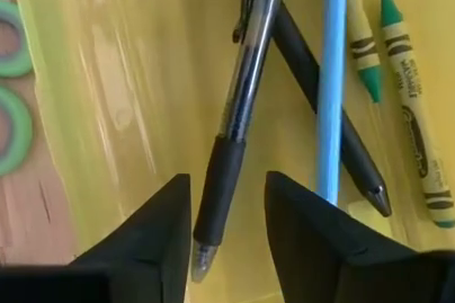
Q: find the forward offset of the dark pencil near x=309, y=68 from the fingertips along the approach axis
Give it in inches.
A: Approximately 1.5 inches.
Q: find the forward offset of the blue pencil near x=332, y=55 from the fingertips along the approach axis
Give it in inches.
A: Approximately 1.2 inches.
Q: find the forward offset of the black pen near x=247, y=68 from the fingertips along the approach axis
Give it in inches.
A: Approximately 1.2 inches.
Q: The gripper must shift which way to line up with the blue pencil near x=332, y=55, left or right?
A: Right.
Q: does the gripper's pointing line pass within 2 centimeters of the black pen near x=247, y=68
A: No.
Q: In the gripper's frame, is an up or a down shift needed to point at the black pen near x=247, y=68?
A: Up.
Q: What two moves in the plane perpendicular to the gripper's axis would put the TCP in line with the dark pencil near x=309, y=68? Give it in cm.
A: 3.3 centimeters right / 2.8 centimeters up.
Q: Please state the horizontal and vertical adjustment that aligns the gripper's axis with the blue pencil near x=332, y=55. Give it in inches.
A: 1.5 inches right / 1.3 inches up.
